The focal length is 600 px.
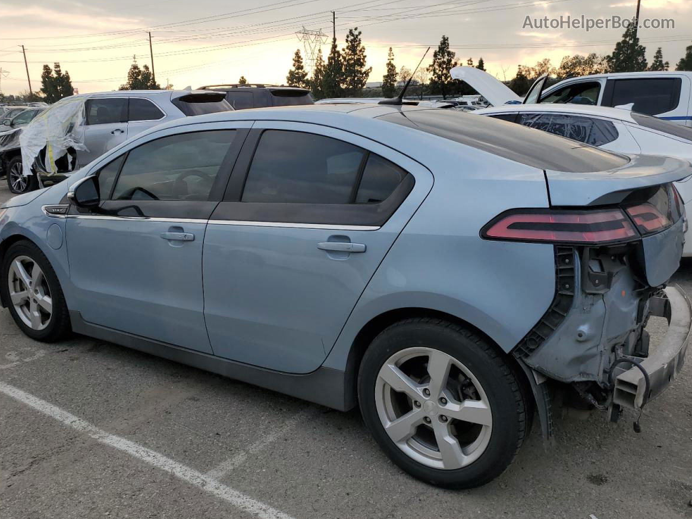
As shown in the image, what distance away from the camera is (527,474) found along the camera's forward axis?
279 centimetres

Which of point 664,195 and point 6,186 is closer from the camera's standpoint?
point 664,195

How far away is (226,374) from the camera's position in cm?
336

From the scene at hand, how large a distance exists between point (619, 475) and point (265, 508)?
64.0 inches

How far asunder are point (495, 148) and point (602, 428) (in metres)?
1.63

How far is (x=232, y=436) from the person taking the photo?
3147mm

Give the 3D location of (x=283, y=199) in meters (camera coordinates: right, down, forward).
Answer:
(-0.31, -0.30, 3.01)

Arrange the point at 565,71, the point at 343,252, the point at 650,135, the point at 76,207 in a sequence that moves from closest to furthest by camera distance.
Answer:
the point at 343,252 → the point at 76,207 → the point at 650,135 → the point at 565,71

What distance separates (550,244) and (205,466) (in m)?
1.89

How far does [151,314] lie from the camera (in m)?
3.57

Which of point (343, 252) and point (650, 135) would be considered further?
point (650, 135)

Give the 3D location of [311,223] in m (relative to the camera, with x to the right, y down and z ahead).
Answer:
(-0.17, -0.17, 2.85)

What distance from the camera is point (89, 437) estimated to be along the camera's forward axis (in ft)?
10.3

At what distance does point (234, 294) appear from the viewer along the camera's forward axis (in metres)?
3.13

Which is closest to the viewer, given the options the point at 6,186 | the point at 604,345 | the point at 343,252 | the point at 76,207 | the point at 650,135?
the point at 604,345

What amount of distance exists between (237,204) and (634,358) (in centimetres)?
201

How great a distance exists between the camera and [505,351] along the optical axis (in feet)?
7.68

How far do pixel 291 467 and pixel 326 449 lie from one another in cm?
23

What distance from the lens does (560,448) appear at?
3.01m

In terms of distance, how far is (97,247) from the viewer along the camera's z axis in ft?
12.4

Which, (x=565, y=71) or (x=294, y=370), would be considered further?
(x=565, y=71)

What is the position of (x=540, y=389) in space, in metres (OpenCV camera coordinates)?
(0.77, 0.52, 2.38)

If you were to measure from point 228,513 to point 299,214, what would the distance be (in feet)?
4.55
